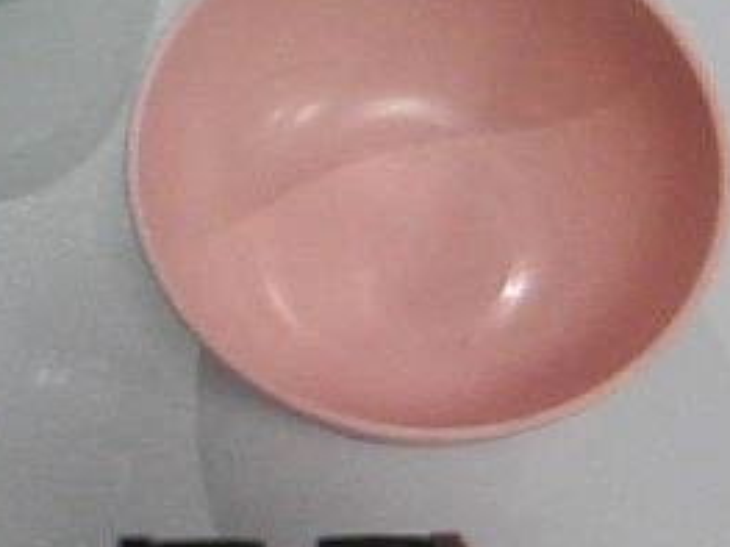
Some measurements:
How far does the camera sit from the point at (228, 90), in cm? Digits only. 33.3
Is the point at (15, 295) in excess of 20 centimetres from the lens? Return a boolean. true
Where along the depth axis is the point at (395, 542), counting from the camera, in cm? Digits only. 10.9
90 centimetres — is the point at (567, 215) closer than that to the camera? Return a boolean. true
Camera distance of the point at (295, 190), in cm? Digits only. 35.2
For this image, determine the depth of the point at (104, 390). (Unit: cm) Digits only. 34.8
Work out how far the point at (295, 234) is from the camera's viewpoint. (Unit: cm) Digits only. 34.8
